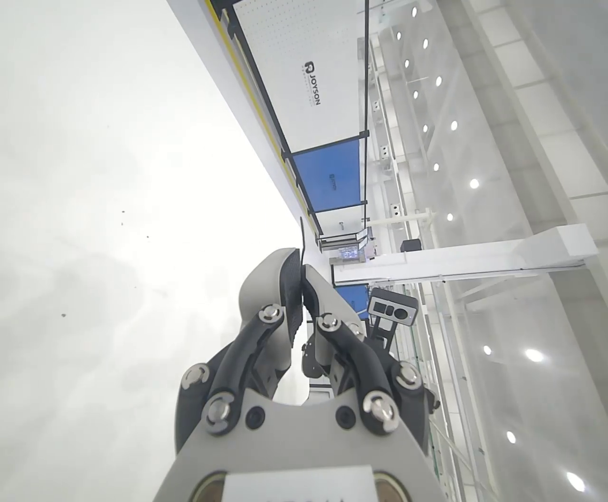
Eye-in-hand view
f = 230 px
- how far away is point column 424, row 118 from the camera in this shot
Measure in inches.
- 176.7 inches
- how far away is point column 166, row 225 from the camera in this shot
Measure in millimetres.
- 233 millimetres
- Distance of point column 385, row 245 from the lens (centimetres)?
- 432.1 centimetres
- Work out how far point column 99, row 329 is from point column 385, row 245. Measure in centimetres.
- 459.0 centimetres
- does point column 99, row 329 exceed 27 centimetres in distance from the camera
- no
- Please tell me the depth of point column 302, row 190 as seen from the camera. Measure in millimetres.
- 2935 millimetres
